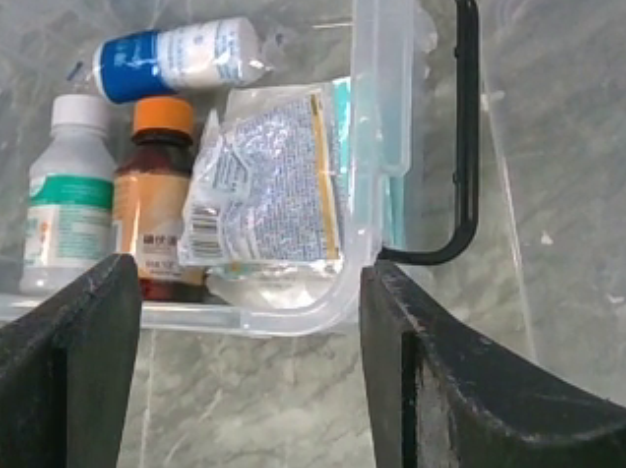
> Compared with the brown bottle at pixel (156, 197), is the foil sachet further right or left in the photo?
Right.
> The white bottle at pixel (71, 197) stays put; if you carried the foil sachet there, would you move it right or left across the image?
Left.
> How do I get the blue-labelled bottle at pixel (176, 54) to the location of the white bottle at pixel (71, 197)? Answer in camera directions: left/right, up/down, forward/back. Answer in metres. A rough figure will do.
Left by 0.05 metres, down by 0.07 metres and back by 0.01 metres.
